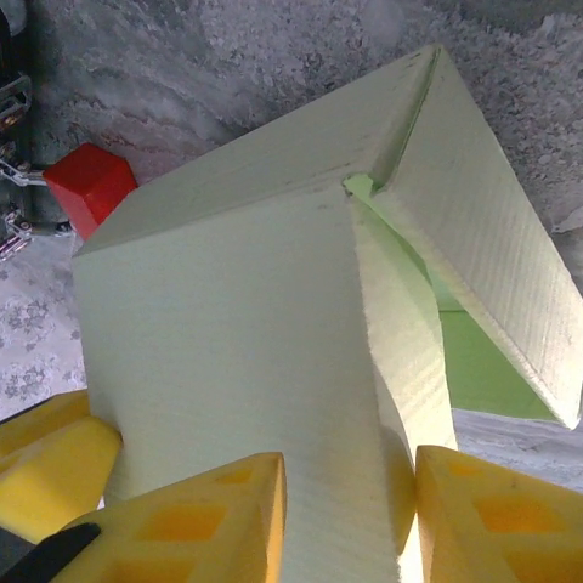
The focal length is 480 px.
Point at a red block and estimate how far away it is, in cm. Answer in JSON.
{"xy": [90, 181], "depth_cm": 22.9}
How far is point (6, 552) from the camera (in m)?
0.135
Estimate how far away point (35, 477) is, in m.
0.142
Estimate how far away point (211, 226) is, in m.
0.118
